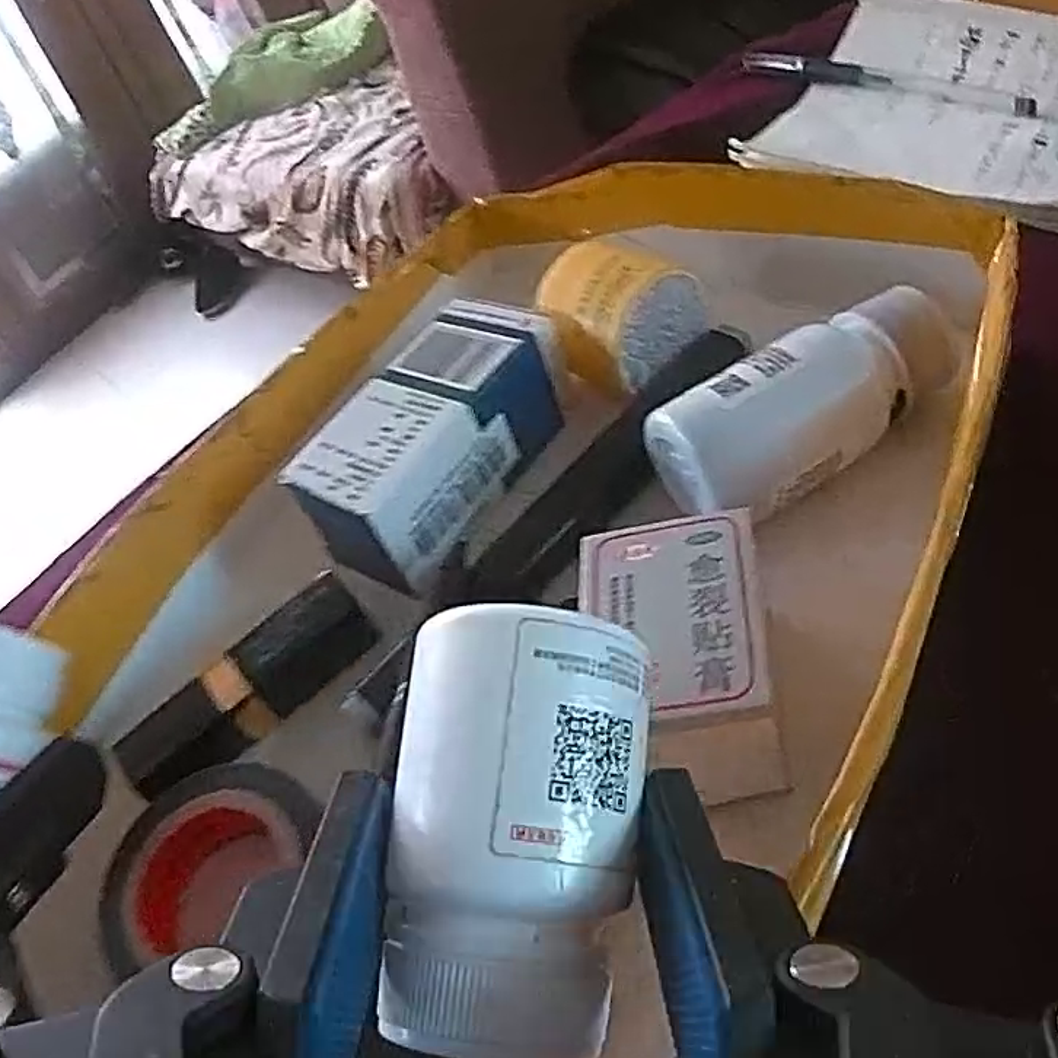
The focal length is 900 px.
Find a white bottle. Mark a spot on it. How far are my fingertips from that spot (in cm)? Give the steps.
Where the fingertips would meet: pixel (523, 807), depth ~ 12.9 cm
White bottle: pixel (806, 405), depth ~ 18.7 cm
Ahead = object depth - fingertip depth = 18.7 - 12.9 = 5.8 cm
Right of the fingertips ~ 6.2 cm
Down from the fingertips ~ -7.0 cm
Total distance = sqrt(ahead**2 + right**2 + down**2) = sqrt(5.8**2 + 6.2**2 + (-7.0)**2) = 11.0 cm
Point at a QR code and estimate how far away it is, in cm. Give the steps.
Pixel: (588, 741)
Edges: (586, 804), (597, 709)
Size in pixels = sqrt((597 - 586)**2 + (804 - 709)**2) = 96 px
Physical size ~ 1.2 cm
Depth = focal length * physical size / size in pixels = 900 * 1.2 / 96 = 11.2 cm
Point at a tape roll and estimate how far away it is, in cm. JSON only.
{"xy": [223, 827], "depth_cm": 18.6}
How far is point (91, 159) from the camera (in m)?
2.534
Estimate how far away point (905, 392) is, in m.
0.194
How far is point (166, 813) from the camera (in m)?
0.187
